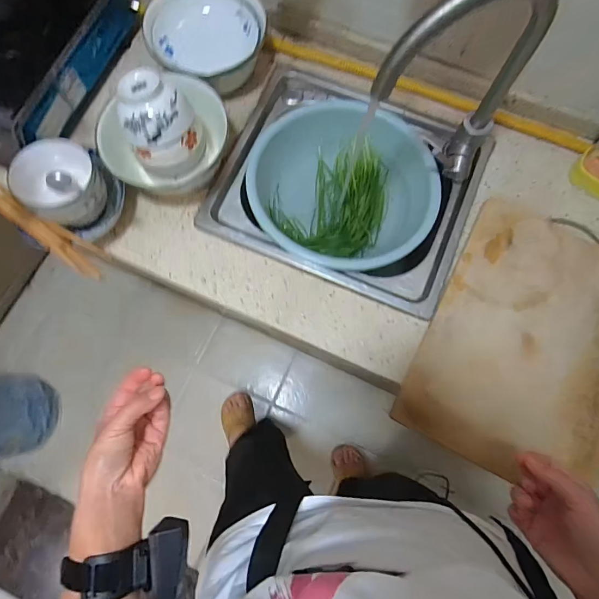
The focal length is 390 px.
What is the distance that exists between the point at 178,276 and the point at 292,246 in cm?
19.4

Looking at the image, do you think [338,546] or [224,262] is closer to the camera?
[338,546]

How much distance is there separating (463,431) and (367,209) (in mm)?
405

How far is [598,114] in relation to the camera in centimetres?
66.9

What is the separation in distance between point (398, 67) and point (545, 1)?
6.81 inches

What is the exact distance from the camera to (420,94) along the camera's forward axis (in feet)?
2.42

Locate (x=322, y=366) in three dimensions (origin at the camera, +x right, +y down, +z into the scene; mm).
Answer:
(78, 235, 1376)

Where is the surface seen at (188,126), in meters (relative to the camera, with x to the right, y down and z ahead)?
(-0.164, -0.255, 0.570)

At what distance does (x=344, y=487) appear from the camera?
128.3 cm

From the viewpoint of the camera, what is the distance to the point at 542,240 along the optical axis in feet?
2.07

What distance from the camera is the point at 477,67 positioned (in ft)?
2.20

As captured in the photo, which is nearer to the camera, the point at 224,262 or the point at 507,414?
the point at 507,414

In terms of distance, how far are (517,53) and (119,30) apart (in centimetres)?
67.0

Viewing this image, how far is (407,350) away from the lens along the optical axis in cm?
61.0

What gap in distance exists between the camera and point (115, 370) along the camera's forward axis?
1444 mm

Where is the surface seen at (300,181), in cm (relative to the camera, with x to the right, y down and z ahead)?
(0.1, -23.6, 77.8)

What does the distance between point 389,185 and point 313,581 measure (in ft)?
2.16

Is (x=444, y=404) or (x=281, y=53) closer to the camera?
(x=444, y=404)

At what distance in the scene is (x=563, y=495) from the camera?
1.200 feet

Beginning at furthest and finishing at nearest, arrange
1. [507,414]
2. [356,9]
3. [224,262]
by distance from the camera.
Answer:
[356,9], [224,262], [507,414]

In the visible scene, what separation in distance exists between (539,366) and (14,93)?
939 millimetres

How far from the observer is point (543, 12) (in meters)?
0.43

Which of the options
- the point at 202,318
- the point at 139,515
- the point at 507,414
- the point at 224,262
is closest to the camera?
the point at 139,515
